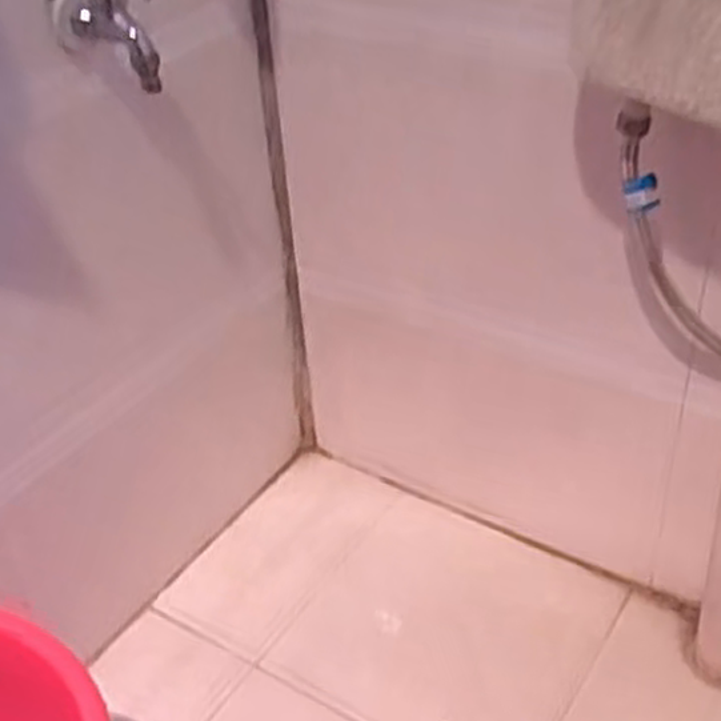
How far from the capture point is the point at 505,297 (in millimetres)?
1048

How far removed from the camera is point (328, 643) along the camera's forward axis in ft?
3.551

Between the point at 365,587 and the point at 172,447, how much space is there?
272mm

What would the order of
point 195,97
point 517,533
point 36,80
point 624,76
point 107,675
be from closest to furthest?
point 624,76 < point 36,80 < point 195,97 < point 107,675 < point 517,533

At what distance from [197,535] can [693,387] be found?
0.591 m

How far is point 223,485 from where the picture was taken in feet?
3.911

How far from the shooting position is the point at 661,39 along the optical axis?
664mm

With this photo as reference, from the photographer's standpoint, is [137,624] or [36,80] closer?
[36,80]

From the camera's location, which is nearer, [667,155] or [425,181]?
[667,155]

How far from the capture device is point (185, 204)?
976 mm

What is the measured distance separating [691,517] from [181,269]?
585 mm

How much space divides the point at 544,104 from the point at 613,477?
43.0 centimetres

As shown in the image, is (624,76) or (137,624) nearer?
(624,76)

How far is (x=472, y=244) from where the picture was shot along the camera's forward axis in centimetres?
102.0

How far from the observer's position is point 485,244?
1.013 meters

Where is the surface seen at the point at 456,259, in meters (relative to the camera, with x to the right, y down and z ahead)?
(0.101, -0.106, 1.046)

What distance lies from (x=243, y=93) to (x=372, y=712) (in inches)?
25.27

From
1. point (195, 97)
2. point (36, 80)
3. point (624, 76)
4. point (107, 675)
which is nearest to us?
point (624, 76)

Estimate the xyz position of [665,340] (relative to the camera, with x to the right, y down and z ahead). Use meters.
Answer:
(0.285, -0.019, 0.921)

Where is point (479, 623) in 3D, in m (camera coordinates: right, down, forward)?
(0.131, 0.290, 1.083)

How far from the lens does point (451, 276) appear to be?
1.065 meters

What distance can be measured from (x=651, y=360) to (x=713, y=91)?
348 mm

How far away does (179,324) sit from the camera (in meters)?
1.028
